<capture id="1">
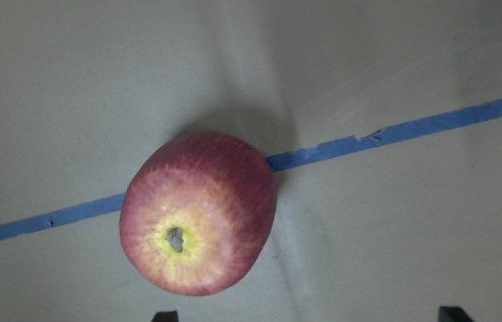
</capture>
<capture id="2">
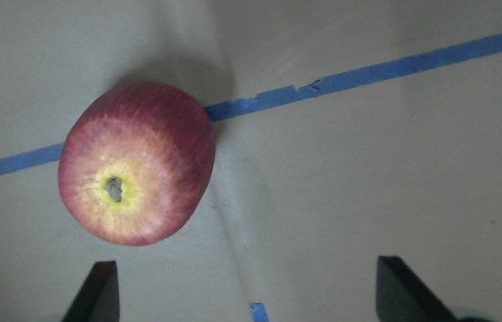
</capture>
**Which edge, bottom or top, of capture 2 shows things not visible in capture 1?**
Bottom.

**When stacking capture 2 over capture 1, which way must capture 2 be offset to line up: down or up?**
Down.

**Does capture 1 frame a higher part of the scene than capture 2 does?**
Yes.

